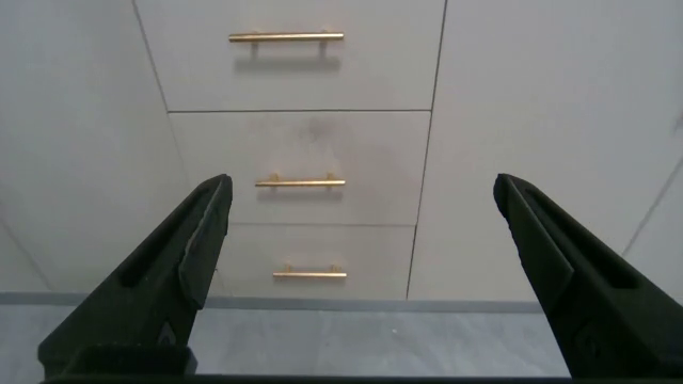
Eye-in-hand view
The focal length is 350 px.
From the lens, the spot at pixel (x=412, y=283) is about 837 mm away.
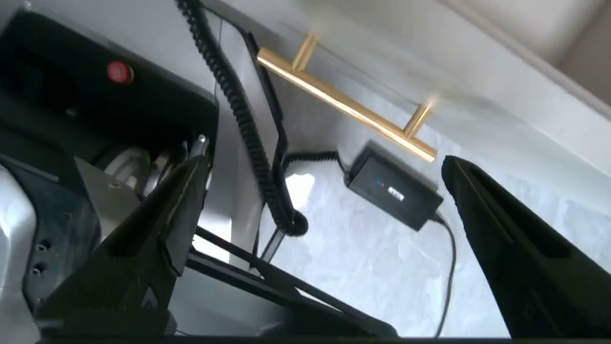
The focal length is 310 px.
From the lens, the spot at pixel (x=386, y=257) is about 848 mm away.
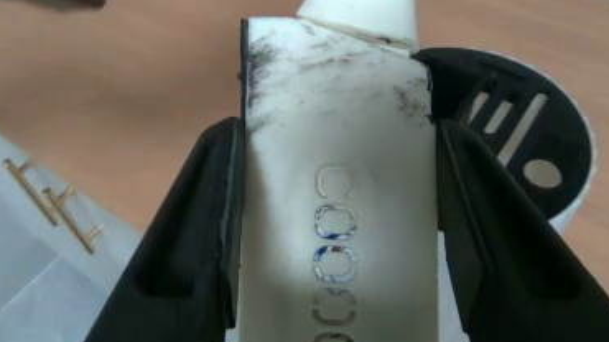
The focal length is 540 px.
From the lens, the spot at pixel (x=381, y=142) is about 132 mm away.
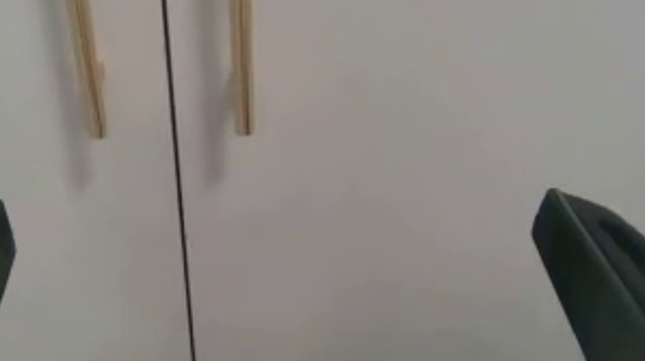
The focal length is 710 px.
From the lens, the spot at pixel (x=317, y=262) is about 484 mm away.
